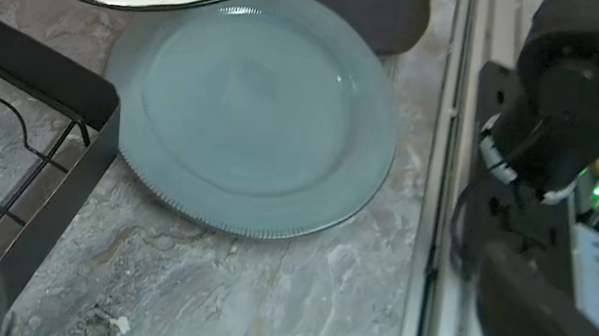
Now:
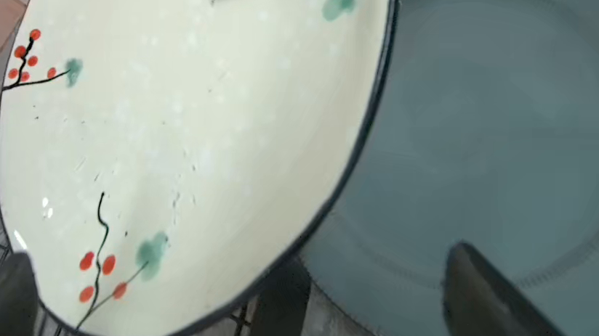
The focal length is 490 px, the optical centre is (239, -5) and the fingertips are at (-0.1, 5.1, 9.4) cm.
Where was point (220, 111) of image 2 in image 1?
out of view
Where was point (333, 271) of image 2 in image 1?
[138, 150]
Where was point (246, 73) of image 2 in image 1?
out of view
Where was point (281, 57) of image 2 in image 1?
out of view
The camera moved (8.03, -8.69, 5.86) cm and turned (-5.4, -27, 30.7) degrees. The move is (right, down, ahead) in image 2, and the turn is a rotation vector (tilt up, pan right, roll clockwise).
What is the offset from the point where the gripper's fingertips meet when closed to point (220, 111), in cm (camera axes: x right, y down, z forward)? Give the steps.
In image 1: out of view, so can't triangulate
Depth ~ 16.8 cm
Right of the camera ~ -0.6 cm
Down from the camera ~ 3.7 cm
From the fingertips = (right, down, depth) - fingertips = (-0.6, 3.7, 16.8) - (-0.1, 5.1, 9.4) = (-0.5, -1.4, 7.4) cm
Between the fingers? no
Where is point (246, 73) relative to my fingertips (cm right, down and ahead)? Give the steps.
In image 1: out of view, so can't triangulate
Depth ~ 16.6 cm
Right of the camera ~ 0.3 cm
Down from the camera ~ 2.5 cm
From the fingertips = (right, down, depth) - fingertips = (0.3, 2.5, 16.6) - (-0.1, 5.1, 9.4) = (0.4, -2.6, 7.2) cm
Between the fingers? no
